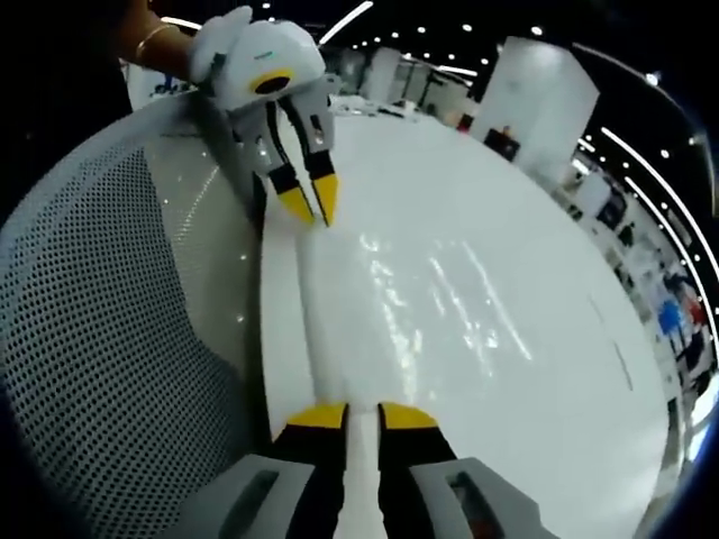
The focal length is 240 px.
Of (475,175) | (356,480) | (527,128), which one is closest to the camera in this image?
(356,480)

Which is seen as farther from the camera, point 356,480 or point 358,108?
point 358,108

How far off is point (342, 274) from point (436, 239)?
0.441 ft

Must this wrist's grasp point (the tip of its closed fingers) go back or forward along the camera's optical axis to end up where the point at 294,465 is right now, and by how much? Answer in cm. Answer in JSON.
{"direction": "back", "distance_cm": 7.8}

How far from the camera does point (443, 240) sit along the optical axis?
0.27 meters

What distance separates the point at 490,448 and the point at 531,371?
0.10m

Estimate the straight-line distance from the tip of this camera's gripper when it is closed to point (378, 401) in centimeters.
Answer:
2.7

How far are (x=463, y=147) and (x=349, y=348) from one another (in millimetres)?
893

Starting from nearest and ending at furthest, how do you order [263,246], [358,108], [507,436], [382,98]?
[507,436] → [263,246] → [358,108] → [382,98]

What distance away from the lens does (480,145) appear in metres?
0.95

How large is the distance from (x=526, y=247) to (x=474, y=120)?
2402 mm

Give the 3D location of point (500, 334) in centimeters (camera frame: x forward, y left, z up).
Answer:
(20.3, -13.8, -5.0)

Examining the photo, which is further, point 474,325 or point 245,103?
point 474,325

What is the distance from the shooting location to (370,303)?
192 millimetres

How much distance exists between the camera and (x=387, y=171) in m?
0.37

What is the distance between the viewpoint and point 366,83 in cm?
328.9

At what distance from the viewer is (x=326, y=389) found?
141 mm

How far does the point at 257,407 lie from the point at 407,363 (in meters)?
0.11

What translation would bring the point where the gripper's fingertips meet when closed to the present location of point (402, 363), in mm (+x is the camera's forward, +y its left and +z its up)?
(37, -19, -3)

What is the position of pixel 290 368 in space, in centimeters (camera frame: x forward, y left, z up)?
(14.3, 4.6, -5.6)

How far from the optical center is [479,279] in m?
0.25

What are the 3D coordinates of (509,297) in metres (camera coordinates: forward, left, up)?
(0.242, -0.175, -0.016)

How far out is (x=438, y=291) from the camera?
21.8 cm

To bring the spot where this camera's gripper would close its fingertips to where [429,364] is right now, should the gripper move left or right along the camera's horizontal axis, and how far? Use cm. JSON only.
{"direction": "right", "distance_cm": 4.1}

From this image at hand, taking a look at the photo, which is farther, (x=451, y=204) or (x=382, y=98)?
(x=382, y=98)

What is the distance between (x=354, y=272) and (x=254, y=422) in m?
0.15

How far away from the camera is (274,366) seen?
14.1 cm
